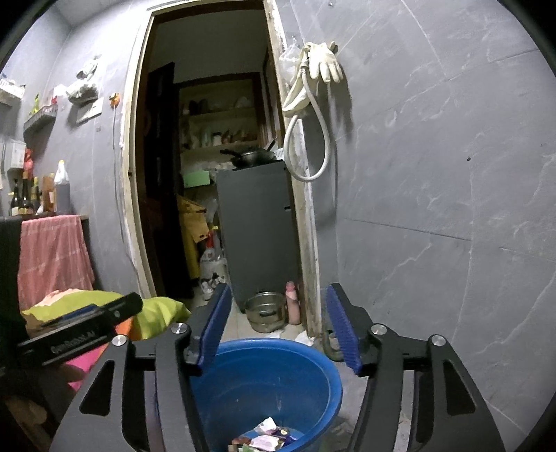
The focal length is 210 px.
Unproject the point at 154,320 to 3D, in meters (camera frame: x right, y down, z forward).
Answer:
(-0.193, 0.140, 0.279)

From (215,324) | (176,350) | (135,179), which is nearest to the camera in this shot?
(176,350)

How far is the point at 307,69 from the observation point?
0.601 metres

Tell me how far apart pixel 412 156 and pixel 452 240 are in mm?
200

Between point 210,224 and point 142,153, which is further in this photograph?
point 210,224

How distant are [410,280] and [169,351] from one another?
0.537 m

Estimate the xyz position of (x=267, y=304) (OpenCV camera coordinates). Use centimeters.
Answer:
(-4.8, 38.2, 108.9)

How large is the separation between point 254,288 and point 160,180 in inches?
42.01

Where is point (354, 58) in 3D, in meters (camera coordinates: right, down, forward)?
(0.236, -0.524, 0.454)

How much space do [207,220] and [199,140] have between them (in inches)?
32.61

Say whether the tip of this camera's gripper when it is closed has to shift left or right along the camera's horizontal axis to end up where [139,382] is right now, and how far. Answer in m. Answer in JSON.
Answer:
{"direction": "left", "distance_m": 0.055}

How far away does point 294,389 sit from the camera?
1.104ft

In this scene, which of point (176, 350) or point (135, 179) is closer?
point (176, 350)

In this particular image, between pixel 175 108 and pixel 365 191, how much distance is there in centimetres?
189.8

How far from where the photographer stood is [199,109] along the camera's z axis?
1856 mm

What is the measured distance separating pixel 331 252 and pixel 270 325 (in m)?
0.492

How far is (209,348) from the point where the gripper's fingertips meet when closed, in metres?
0.061

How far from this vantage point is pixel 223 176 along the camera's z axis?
3.645 feet

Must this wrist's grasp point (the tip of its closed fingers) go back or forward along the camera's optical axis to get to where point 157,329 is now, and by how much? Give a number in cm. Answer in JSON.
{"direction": "forward", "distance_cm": 14.3}

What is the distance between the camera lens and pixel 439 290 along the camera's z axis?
0.345m

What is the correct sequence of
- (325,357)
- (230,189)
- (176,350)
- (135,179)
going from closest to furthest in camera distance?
(176,350), (325,357), (135,179), (230,189)

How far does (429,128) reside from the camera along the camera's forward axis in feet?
1.006

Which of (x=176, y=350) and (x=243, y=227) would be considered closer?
(x=176, y=350)

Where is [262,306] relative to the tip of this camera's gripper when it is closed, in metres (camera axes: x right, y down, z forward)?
(-0.070, 0.356, 0.944)

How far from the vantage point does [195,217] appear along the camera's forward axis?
5.545 ft

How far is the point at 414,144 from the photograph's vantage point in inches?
14.29

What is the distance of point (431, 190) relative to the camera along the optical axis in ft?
1.137
